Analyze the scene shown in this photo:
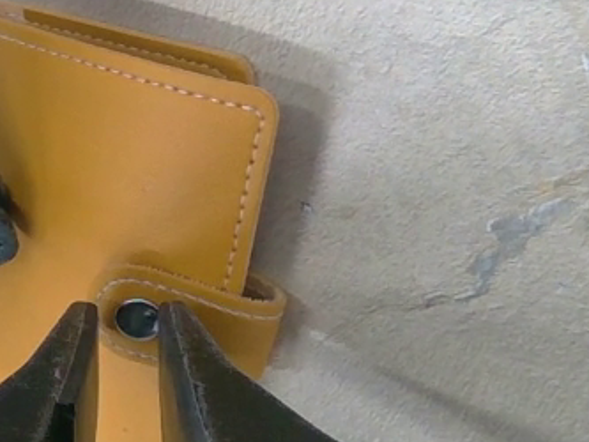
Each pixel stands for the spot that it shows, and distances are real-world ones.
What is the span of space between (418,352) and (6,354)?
97 mm

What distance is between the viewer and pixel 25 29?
0.490 feet

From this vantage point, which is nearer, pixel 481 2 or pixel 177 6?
pixel 481 2

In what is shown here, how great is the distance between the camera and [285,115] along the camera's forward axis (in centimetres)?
14.7

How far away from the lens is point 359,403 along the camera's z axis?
0.518 ft

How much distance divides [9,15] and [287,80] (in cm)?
6.5

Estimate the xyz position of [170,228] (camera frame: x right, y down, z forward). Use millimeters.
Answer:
(-24, 1, 145)

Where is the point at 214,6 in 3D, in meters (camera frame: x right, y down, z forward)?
(-0.016, -0.041, 0.147)

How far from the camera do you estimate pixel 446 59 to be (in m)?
0.133

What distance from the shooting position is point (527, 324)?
139 mm

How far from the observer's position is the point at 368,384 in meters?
0.156

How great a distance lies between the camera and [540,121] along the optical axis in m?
0.130

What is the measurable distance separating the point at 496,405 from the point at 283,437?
0.241 feet

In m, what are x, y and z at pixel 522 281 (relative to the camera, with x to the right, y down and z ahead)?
(0.037, 0.010, 0.138)

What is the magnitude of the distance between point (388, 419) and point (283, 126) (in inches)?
2.39

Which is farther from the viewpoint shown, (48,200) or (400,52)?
(48,200)

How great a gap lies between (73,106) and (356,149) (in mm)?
54

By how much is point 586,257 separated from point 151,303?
0.075m

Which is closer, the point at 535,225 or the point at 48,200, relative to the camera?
the point at 535,225

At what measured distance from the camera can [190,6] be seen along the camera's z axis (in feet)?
0.491

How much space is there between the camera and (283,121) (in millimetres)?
148
